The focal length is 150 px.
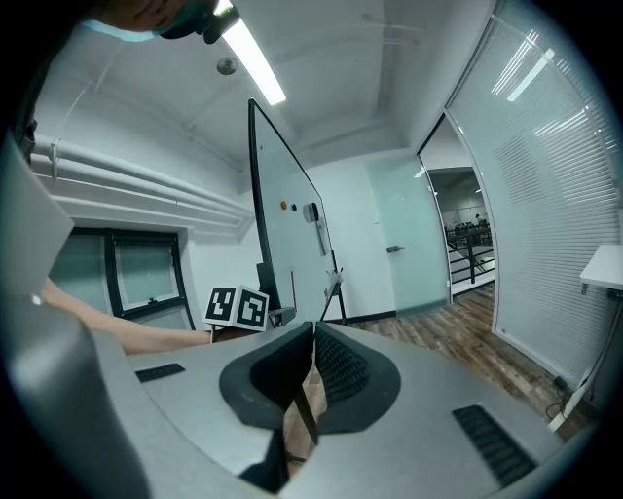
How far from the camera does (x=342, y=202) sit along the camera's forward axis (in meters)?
2.120

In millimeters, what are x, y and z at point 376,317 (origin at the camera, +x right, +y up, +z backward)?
(958, -1023, -2023)

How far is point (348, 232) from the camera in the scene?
2.100 m

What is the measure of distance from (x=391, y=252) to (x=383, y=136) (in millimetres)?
2026

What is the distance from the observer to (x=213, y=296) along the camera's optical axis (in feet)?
0.678

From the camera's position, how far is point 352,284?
6.885 feet

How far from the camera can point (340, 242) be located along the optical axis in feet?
7.014

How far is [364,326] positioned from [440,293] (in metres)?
1.255

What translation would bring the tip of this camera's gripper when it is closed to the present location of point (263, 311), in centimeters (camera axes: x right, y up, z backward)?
(-7.9, -5.3, -12.9)

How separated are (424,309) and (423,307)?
0.129 ft

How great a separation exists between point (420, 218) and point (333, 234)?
1300 mm

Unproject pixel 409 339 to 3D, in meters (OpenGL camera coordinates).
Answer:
(1.115, -1.041, -1.370)

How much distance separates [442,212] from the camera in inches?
77.43

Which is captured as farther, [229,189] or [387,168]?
[229,189]

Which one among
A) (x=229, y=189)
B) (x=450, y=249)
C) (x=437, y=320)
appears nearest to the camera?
(x=437, y=320)

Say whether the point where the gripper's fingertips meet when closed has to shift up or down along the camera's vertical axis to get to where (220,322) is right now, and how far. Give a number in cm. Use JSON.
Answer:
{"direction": "down", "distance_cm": 5.2}

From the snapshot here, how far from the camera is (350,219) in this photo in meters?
2.088

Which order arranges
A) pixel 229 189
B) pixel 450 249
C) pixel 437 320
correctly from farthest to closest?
pixel 229 189 > pixel 450 249 > pixel 437 320

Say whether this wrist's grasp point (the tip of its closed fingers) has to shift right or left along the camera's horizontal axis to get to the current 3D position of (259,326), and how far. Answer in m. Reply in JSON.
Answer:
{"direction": "left", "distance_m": 0.080}

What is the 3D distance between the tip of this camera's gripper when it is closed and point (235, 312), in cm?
13.8

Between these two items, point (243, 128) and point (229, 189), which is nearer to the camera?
point (243, 128)

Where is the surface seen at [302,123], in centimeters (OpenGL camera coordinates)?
(-20.3, 232.8, -220.3)

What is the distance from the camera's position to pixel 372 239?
201.1 cm

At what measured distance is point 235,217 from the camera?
97.21 inches

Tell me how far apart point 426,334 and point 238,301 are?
2.050 meters

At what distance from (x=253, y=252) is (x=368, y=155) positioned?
253.9 cm
